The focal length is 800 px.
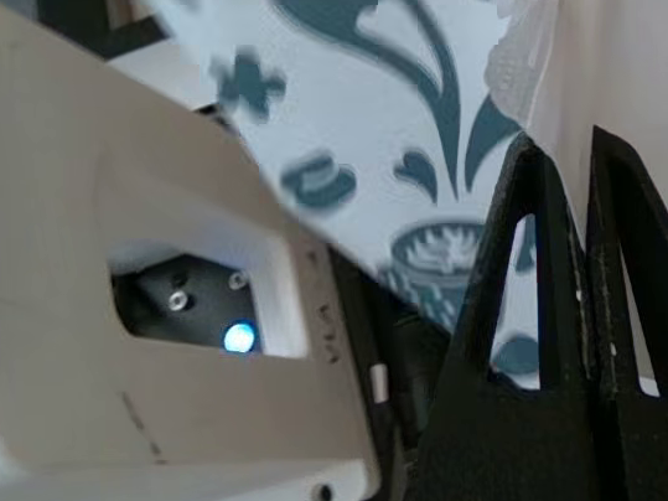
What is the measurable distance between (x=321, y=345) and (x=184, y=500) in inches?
3.93

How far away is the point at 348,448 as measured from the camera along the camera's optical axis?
40.4 cm

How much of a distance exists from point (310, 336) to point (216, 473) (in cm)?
11.2

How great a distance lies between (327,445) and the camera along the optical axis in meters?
0.384

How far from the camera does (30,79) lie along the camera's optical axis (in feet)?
0.868

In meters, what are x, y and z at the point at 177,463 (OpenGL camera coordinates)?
(-0.047, -0.066, -0.273)

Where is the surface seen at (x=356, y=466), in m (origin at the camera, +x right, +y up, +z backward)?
(0.013, -0.106, -0.411)

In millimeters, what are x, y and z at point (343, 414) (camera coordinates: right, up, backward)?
(7, -80, -408)

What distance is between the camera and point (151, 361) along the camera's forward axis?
0.909 feet

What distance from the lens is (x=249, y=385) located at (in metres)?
0.335

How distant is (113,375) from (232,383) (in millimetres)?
69

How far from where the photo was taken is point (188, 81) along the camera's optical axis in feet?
1.604

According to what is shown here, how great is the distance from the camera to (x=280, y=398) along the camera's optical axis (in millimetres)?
354

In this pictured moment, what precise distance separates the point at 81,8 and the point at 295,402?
317 millimetres

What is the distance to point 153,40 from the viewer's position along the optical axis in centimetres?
51.1

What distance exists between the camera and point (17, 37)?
26.5 cm
